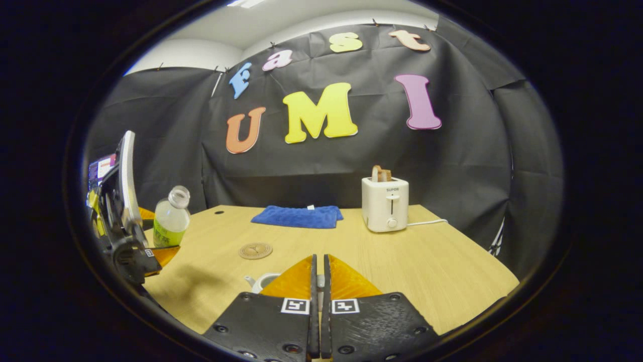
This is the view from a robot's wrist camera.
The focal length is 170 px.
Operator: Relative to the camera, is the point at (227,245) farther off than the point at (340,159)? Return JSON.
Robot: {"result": false}
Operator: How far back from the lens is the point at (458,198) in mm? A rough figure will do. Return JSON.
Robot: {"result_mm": 549}
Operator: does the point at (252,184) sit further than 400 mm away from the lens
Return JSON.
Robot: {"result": true}
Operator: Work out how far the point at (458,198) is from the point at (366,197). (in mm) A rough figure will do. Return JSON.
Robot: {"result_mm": 469}
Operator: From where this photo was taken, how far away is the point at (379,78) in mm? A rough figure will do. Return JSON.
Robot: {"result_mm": 545}
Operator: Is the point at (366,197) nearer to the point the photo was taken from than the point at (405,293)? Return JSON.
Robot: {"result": false}
